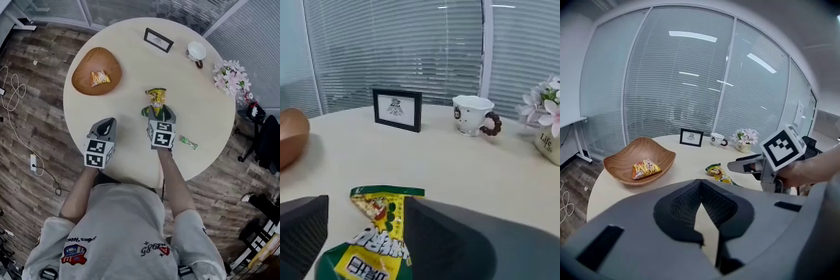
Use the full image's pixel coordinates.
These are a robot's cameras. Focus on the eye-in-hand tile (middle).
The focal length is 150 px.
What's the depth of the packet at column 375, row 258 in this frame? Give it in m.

0.133

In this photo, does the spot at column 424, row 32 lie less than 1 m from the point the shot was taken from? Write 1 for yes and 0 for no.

1

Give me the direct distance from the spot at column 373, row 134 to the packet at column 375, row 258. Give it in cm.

32.1

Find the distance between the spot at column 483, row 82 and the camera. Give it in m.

0.656

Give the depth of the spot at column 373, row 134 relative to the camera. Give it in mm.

408

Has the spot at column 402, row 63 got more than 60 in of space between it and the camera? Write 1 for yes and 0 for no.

0

